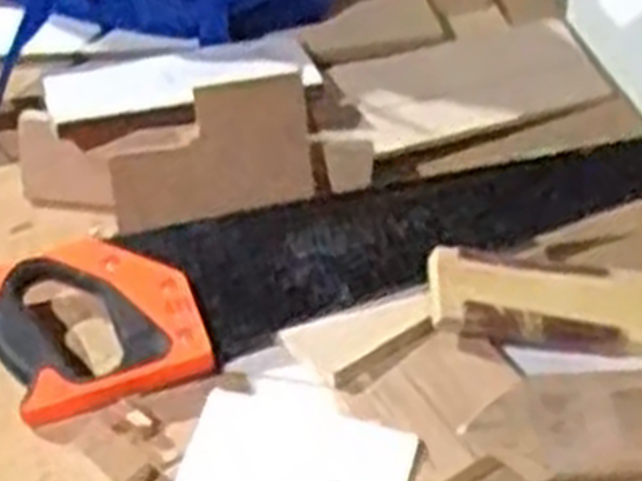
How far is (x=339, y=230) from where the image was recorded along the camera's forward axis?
812 millimetres

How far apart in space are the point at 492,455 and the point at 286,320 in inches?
5.83

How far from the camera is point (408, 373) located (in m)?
0.772

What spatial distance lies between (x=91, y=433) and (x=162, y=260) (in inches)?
4.79

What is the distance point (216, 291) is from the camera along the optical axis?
805 millimetres

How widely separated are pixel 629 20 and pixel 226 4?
655mm

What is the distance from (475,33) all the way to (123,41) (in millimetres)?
264

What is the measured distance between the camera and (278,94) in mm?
812

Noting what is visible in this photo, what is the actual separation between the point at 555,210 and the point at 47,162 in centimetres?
33.6

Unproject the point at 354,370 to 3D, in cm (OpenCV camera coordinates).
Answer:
(1.9, 7.7, 76.6)

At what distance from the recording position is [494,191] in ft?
2.688

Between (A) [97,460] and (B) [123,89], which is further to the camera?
(B) [123,89]

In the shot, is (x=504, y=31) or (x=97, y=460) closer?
(x=97, y=460)

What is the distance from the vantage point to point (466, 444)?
29.06 inches

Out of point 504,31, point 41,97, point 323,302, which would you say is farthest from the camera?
point 504,31

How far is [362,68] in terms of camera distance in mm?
924

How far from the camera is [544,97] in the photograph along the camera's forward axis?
95.4 centimetres

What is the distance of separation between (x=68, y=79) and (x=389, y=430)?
1.098ft

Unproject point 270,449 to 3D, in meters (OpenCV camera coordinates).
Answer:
(-0.030, 0.121, 0.744)

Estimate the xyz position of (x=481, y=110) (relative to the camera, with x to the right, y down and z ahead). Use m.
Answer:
(0.109, -0.089, 0.892)

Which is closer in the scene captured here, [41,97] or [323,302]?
[323,302]

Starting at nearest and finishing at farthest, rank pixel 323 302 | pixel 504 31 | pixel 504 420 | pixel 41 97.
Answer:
pixel 504 420 → pixel 323 302 → pixel 41 97 → pixel 504 31

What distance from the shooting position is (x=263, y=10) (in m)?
0.914
